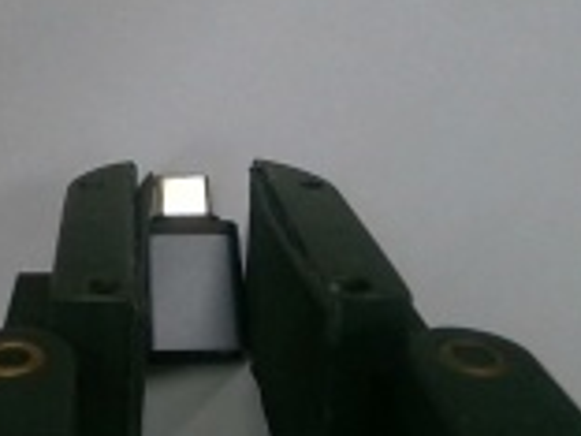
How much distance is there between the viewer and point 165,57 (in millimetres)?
126

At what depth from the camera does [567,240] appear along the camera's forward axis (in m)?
0.13

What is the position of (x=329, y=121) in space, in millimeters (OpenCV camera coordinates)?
(5, -15, 129)

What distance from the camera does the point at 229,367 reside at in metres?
0.10

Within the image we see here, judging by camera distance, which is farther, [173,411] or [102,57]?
[102,57]

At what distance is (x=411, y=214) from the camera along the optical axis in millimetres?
126

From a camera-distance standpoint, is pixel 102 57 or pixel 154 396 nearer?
pixel 154 396

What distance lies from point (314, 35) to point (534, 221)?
4.4cm

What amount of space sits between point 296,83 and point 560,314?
1.99 inches

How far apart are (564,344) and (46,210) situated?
0.07 metres

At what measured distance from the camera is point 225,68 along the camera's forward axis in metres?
0.13

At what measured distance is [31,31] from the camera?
122 millimetres

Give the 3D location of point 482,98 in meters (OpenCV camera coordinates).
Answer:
(0.030, -0.019, 0.139)

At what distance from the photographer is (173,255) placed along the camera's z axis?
97mm

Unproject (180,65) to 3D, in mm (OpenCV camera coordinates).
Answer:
(-17, -24, 126)

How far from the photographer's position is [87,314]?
0.07m

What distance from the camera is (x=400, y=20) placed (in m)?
0.14

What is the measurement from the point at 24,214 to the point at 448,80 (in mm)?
72

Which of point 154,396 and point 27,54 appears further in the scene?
point 27,54

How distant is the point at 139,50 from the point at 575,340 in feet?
0.25

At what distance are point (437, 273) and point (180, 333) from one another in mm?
44
